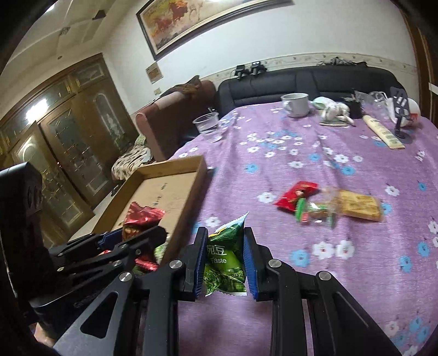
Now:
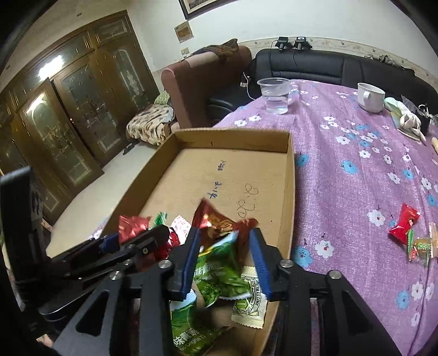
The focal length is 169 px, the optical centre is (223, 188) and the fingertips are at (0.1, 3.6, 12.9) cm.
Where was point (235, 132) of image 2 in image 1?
[171, 163]
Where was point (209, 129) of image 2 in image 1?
[156, 164]
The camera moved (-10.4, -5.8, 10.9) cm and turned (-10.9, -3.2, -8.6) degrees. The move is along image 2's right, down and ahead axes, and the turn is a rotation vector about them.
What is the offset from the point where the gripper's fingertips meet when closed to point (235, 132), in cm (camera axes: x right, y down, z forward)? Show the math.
In image 1: (171, 163)
Lens distortion: too large to triangulate
Depth by eye ≈ 25.2 cm
Right of the camera ≈ 1.9 cm
Down from the camera ≈ -8.7 cm
Offset = (right, down, depth) - fingertips = (1.9, -8.7, 25.2) - (0.1, 3.6, 12.9) = (1.8, -12.3, 12.3) cm
Between the fingers? no
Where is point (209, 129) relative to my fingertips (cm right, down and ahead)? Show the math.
In image 1: (156, 164)
Lens distortion: too large to triangulate
Depth by eye ≈ 26.5 cm
Right of the camera ≈ -2.3 cm
Down from the camera ≈ -9.6 cm
Offset = (right, down, depth) - fingertips = (-2.3, -9.6, 26.5) - (0.1, 3.6, 12.9) = (-2.4, -13.2, 13.6) cm
Between the fingers? no
